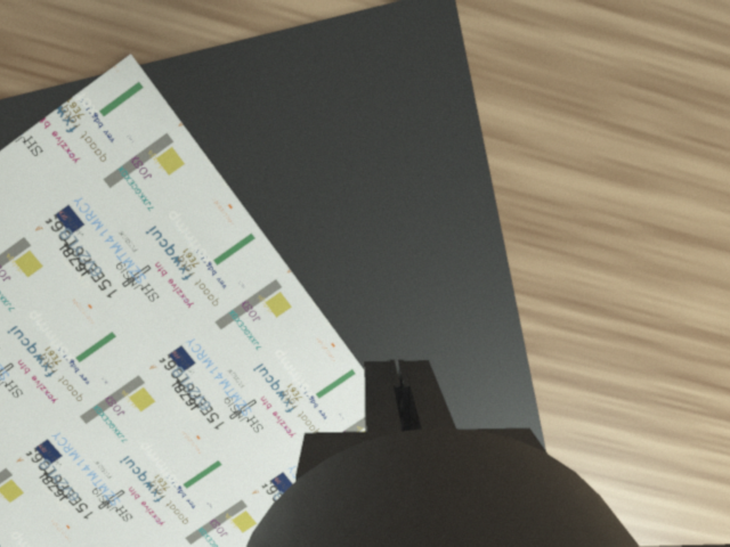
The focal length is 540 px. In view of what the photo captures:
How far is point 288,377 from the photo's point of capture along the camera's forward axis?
24.3cm

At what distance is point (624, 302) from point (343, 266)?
12.8 cm

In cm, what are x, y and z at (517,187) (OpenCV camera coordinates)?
(6.6, -3.7, 23.4)

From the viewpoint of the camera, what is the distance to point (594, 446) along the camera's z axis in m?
0.256

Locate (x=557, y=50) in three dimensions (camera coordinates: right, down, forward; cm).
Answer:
(8.0, -9.2, 22.5)

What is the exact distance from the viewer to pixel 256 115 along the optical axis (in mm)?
224

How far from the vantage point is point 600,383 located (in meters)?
0.251

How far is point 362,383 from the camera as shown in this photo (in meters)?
0.245

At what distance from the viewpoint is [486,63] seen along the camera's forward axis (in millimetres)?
224

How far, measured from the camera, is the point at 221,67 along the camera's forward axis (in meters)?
0.220

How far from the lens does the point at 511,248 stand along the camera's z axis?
238mm

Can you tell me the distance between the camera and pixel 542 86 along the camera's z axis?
0.744 feet

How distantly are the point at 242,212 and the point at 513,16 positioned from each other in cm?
13.8

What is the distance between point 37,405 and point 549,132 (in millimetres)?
252

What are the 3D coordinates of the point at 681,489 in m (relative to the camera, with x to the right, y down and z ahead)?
(0.153, 0.105, 0.262)
